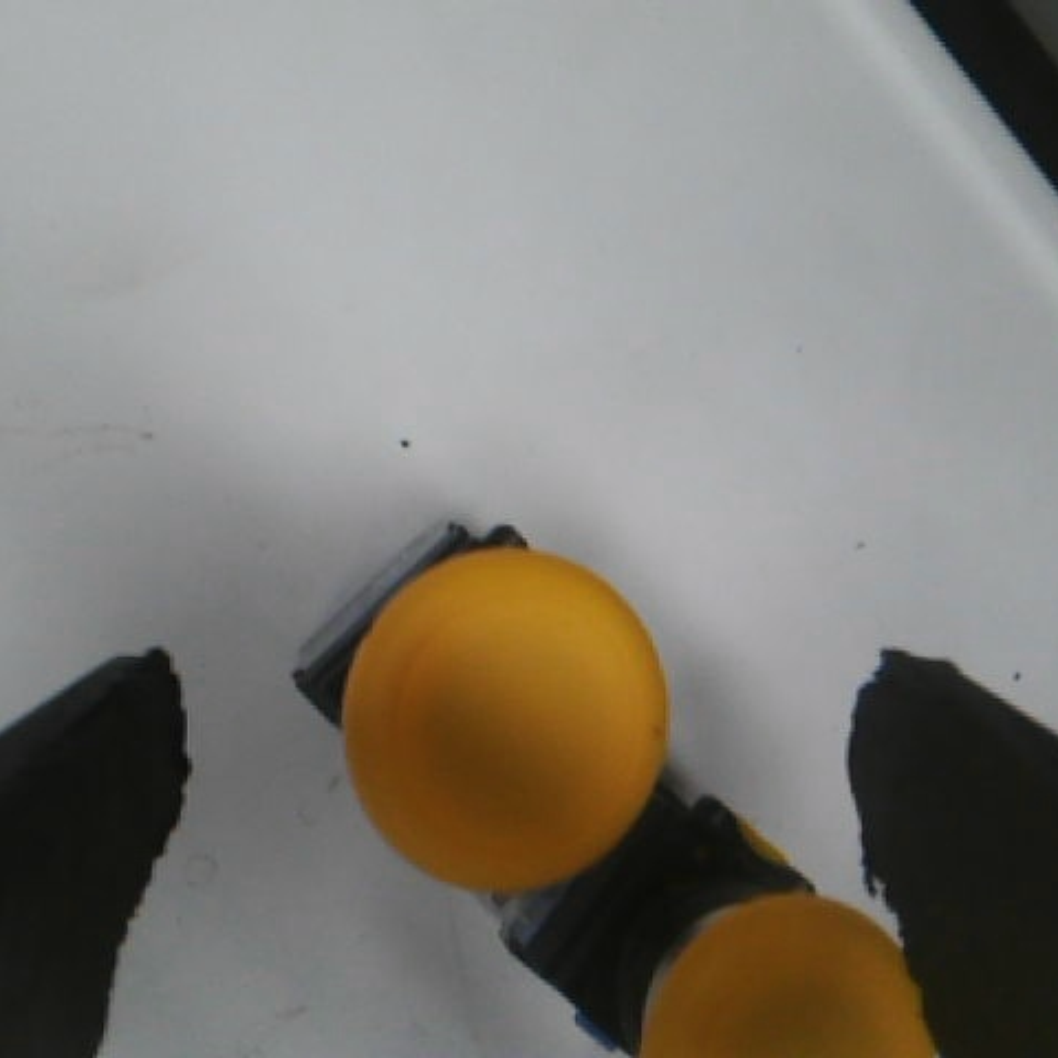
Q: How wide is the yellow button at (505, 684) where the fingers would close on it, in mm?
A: approximately 38 mm
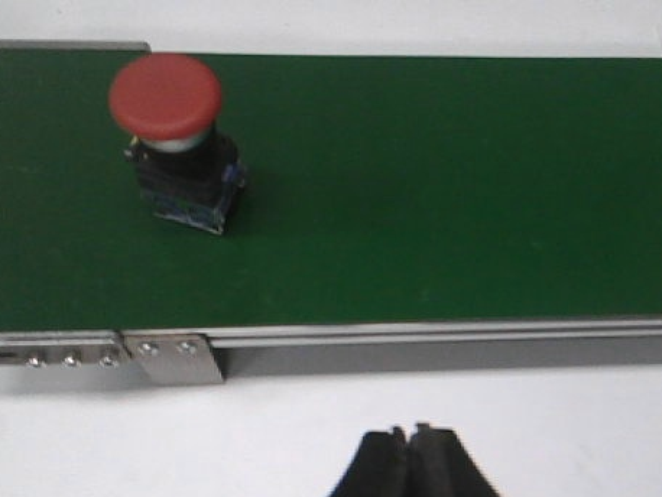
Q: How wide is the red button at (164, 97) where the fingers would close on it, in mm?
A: approximately 38 mm
